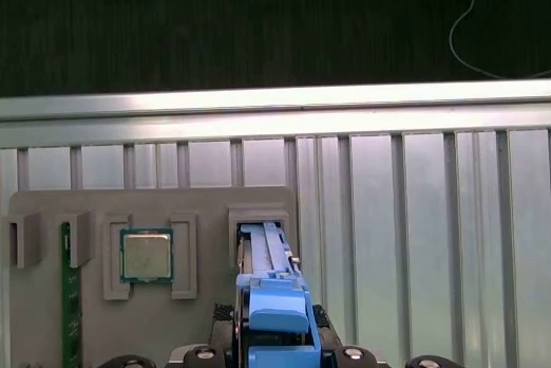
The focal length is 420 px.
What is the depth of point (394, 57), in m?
1.12
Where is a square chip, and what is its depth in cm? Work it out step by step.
Pixel: (146, 250)
Edges: (120, 255), (171, 255)
Size in the image = 171 − 120 = 51 px
True size ≈ 3.5 cm
Depth = focal length × true size ÷ size in the image = 420 × 3.5 ÷ 51 = 28.8 cm
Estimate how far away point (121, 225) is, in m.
0.29
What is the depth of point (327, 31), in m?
1.12
